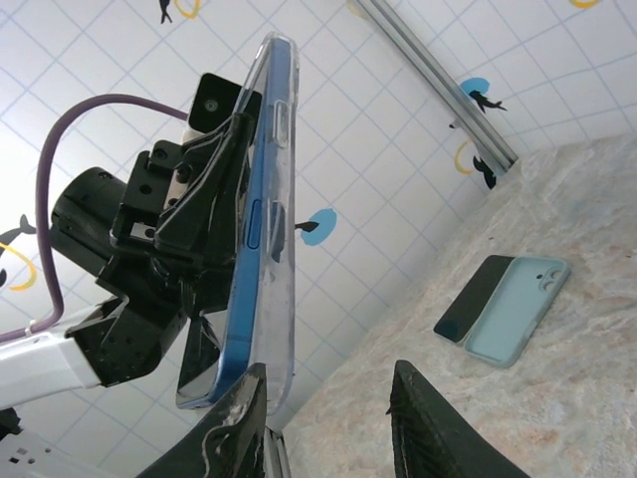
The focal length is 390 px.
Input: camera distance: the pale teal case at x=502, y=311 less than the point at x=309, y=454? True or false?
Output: True.
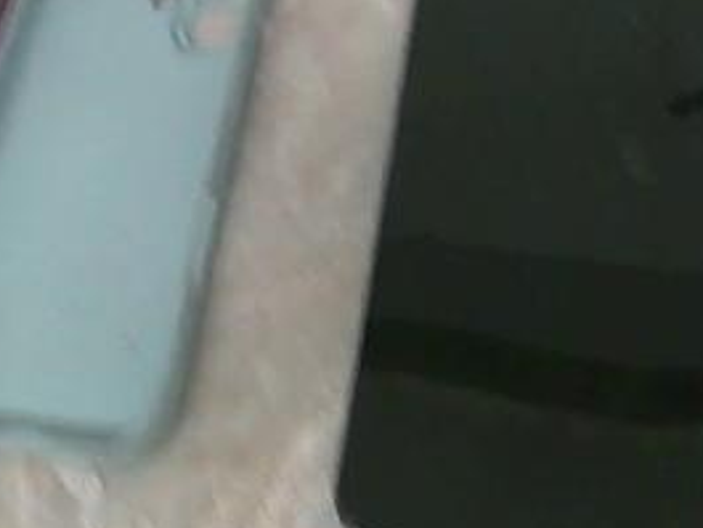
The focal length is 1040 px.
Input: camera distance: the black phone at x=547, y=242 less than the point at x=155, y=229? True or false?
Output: True.
